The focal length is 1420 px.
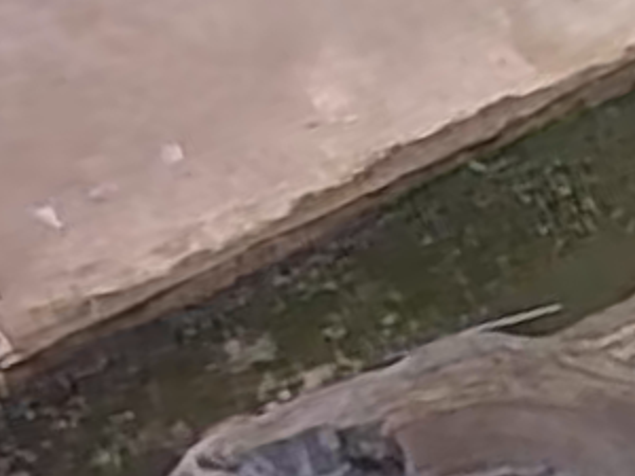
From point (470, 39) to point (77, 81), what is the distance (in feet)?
1.462

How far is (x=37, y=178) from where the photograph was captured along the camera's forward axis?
1.499m

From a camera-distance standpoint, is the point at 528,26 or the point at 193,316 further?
the point at 528,26

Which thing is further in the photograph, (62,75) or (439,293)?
(62,75)

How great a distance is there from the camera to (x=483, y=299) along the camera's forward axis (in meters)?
1.449

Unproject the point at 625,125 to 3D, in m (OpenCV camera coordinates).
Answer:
(0.350, -0.128, 1.590)

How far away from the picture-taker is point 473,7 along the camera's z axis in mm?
1675

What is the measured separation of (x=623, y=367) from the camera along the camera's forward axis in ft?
4.004

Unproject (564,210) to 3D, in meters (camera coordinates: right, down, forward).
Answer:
(0.267, -0.030, 1.522)

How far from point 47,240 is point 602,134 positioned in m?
0.616

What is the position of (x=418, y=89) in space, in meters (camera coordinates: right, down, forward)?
(0.113, -0.167, 1.592)

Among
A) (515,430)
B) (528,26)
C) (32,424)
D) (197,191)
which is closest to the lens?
(515,430)

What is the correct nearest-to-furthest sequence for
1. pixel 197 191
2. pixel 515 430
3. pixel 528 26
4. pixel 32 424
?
1. pixel 515 430
2. pixel 32 424
3. pixel 197 191
4. pixel 528 26

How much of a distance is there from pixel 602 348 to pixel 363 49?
52.6 centimetres

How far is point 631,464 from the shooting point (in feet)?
3.561

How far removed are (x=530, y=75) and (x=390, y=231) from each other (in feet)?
0.921

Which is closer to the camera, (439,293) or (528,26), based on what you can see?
(439,293)

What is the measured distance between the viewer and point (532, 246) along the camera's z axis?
4.920ft

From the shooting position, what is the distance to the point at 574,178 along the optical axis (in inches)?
60.96

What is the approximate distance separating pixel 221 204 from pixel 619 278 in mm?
416

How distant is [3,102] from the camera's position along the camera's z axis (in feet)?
5.119

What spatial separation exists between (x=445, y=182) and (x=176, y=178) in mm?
287

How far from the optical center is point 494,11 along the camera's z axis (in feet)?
5.513
